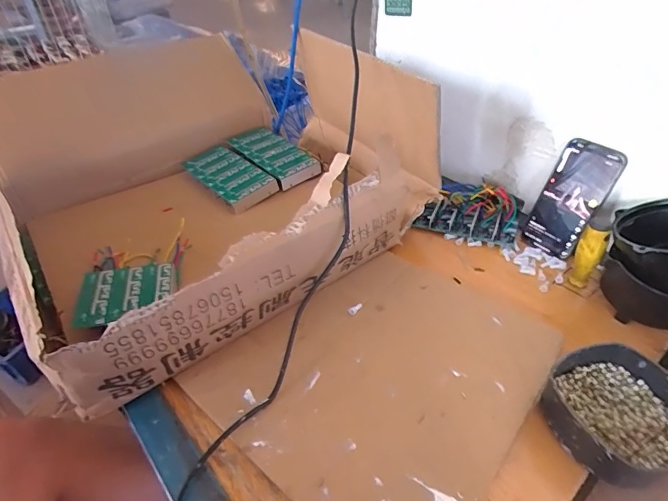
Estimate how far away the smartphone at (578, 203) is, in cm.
59.0
